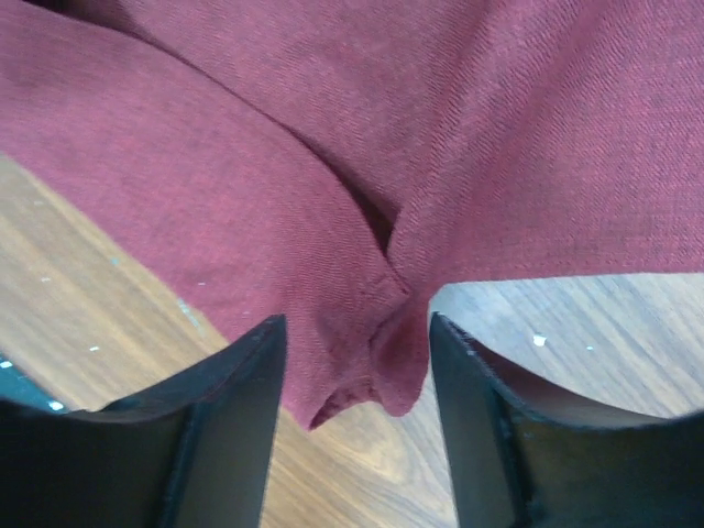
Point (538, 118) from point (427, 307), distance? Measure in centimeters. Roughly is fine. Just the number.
8

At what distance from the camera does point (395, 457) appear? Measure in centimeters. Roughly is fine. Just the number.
25

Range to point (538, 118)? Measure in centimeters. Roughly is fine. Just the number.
15

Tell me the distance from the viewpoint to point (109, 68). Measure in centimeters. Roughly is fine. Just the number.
17

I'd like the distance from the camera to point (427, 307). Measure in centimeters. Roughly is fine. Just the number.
19

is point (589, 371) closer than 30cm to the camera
Yes.

